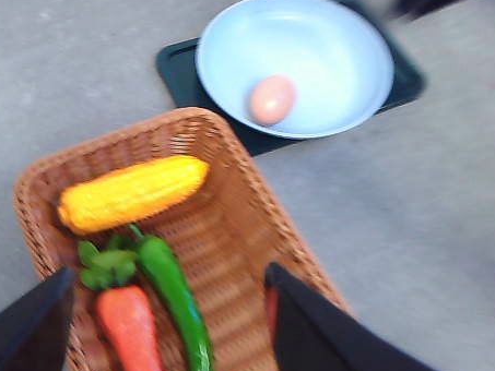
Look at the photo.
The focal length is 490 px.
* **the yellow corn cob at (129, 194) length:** 13.5 centimeters
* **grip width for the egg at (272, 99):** 5.9 centimeters
